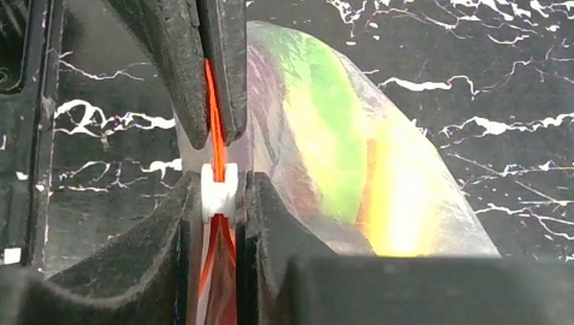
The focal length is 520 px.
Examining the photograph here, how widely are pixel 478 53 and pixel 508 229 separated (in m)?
0.150

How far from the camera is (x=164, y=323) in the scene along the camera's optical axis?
0.205 feet

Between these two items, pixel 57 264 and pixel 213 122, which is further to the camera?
pixel 57 264

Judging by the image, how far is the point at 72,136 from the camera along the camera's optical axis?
36.3 centimetres

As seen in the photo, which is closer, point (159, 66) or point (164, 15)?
point (164, 15)

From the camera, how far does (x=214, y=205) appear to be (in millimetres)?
130

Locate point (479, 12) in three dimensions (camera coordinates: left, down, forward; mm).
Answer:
(-171, -134, 467)

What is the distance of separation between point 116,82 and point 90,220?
104 millimetres

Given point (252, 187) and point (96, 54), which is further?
point (96, 54)

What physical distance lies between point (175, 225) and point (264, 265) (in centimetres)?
2.6

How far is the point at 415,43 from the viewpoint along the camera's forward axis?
44.4cm

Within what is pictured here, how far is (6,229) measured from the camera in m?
0.340

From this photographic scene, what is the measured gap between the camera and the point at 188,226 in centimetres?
10.1

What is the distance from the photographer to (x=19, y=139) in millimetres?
356

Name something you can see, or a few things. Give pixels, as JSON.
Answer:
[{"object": "food", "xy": [342, 153]}]

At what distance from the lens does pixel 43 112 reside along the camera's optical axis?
14.31 inches

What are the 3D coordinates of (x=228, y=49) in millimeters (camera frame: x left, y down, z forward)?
(14, -27, 124)

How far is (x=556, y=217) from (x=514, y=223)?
3.8 centimetres
